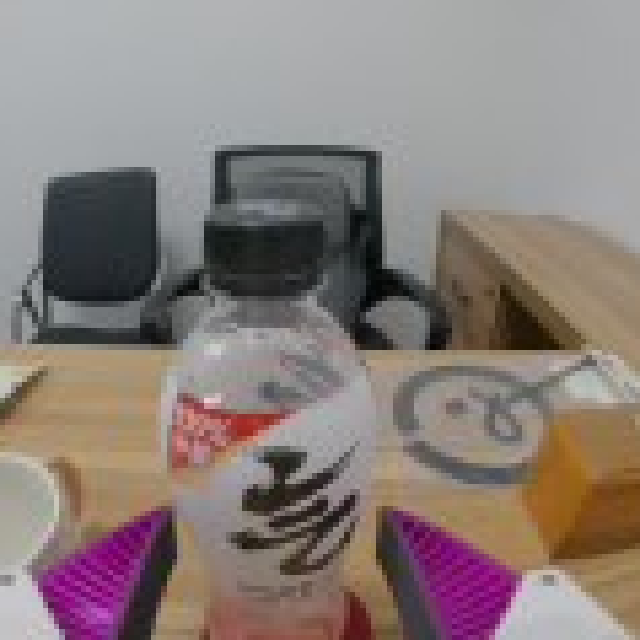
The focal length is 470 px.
Between the surface at (x=556, y=260) and the surface at (x=475, y=115), the more distant from the lens is the surface at (x=475, y=115).
A straight line from the surface at (x=287, y=260) to the surface at (x=470, y=34) would be 5 ft long.
The distance from the camera to the surface at (x=61, y=233) is 4 ft.
The camera depth at the surface at (x=180, y=83) is 4 ft.
The surface at (x=470, y=34) has a depth from the camera of 4 ft.
